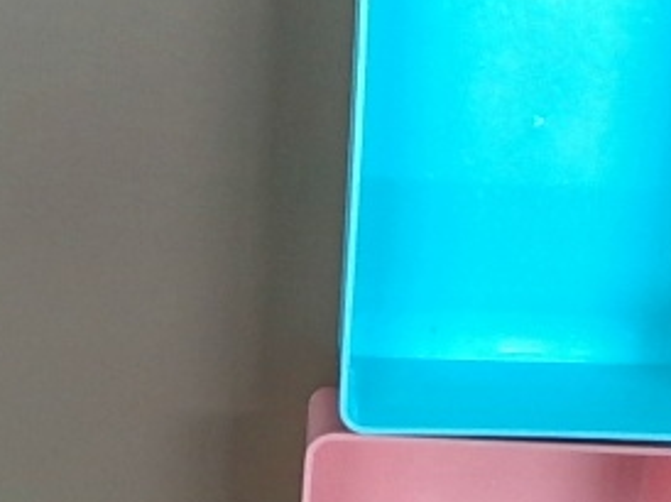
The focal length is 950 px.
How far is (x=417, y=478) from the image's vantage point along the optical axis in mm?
622

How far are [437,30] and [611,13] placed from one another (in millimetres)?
101

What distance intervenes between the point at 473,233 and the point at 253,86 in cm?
16.2

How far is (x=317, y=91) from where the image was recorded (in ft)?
1.86

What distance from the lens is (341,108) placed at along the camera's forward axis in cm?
57.0

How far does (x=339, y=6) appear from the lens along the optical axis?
55.7cm

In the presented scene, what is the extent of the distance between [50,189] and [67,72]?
2.84 inches

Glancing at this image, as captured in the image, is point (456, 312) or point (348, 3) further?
point (456, 312)

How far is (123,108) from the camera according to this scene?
21.96 inches

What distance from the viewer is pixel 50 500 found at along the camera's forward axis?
0.61 metres

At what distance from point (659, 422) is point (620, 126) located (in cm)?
17.5

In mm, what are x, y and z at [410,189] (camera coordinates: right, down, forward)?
(44, -37, 586)

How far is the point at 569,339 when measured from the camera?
61.6 centimetres

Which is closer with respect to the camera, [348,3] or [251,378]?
[348,3]

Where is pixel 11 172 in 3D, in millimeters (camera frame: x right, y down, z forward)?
(-198, -48, 559)

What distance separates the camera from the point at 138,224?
57.4cm

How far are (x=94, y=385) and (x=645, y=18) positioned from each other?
401 millimetres

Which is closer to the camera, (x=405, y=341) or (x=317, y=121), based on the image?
(x=317, y=121)

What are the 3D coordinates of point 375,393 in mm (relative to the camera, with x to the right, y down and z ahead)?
(22, 82, 553)

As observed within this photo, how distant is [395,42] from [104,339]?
255 mm

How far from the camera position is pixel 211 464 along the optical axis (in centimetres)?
61.3
